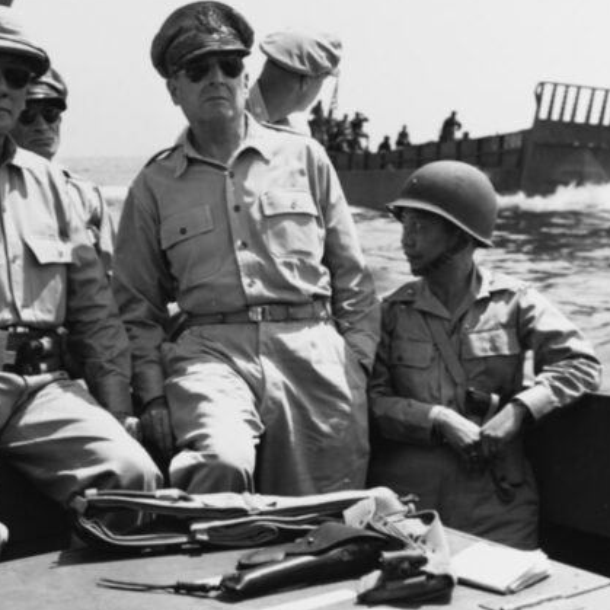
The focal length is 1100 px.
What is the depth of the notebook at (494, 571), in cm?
241.0
